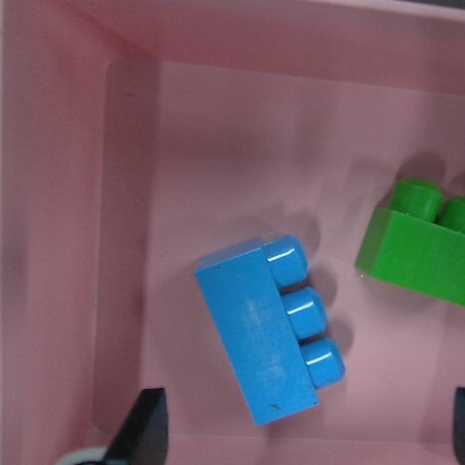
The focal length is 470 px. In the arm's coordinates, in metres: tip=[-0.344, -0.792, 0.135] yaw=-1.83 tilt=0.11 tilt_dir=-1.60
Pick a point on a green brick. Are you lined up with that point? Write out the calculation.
Green brick: pixel (441, 259)
Going straight down, the gripper lands at: (284, 316)
Error right in the picture ~ 0.087 m
Error up in the picture ~ 0.028 m
Picture right, in the arm's axes = (cos(yaw), sin(yaw)) = (cos(-1.83), sin(-1.83)) = (-0.256, -0.967)
Picture up, in the arm's axes = (-sin(yaw), cos(yaw)) = (0.967, -0.256)
Move = error right * picture right + error up * picture up = 0.087 * (-0.256, -0.967) + 0.028 * (0.967, -0.256) = (0.005, -0.091) m
Goal = tip + move = (-0.344, -0.792) + (0.005, -0.091) = (-0.339, -0.883) m
Distance to move = sqrt(0.005**2 + (-0.091)**2) = 0.091 m
Lined up (within 0.02 m)? 0.091 >= 0.02, so no
